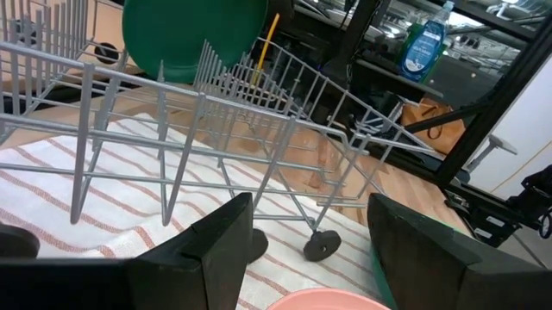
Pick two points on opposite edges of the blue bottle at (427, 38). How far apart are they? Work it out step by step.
Physical size ≈ 9.5 cm
Edge pixels: (414, 34), (440, 43)
Size in the image = sqrt((440 - 414)^2 + (43 - 34)^2) = 28 px
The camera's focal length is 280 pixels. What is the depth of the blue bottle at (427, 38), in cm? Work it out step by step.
Depth = focal length * physical size / size in the image = 280 * 9.5 / 28 = 95.0 cm
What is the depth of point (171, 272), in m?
0.046
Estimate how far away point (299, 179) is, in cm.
46.0
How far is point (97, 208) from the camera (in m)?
0.259
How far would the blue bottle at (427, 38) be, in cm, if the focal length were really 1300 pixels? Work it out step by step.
Depth = focal length * physical size / size in the image = 1300 * 9.5 / 28 = 441.1 cm
